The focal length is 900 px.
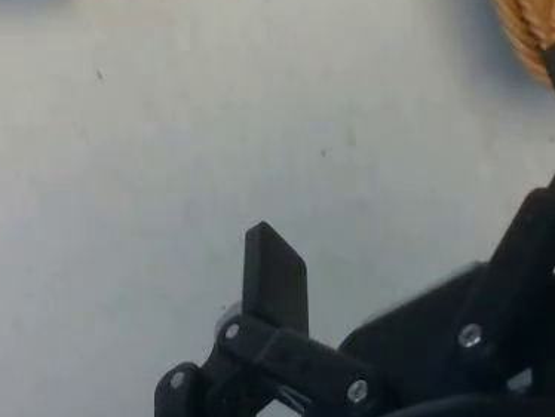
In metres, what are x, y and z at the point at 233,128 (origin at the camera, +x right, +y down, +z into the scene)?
(-0.023, -0.042, 0.476)

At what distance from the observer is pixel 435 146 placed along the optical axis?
0.46 meters

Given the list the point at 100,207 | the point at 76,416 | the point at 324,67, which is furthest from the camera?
the point at 76,416

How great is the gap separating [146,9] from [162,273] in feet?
0.48

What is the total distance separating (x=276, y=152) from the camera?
0.48 metres

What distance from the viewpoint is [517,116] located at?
1.476 ft

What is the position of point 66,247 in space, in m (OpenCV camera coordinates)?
(-0.121, 0.022, 0.520)

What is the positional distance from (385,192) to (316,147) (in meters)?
0.04

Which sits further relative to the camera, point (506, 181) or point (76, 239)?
point (76, 239)

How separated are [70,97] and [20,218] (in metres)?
0.08

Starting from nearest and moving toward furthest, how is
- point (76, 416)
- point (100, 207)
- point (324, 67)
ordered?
1. point (324, 67)
2. point (100, 207)
3. point (76, 416)

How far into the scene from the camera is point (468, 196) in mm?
469

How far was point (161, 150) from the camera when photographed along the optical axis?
1.600 ft

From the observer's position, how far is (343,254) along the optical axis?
19.40 inches

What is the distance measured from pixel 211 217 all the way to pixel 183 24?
104 millimetres

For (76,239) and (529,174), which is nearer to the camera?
(529,174)

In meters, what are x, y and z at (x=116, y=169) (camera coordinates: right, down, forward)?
(-0.088, -0.021, 0.496)

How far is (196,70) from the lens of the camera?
46.7 centimetres

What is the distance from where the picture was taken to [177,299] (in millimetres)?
522

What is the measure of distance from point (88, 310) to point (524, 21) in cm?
30.0

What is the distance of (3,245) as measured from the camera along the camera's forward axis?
52.6cm

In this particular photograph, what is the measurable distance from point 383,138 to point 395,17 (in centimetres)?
6.0
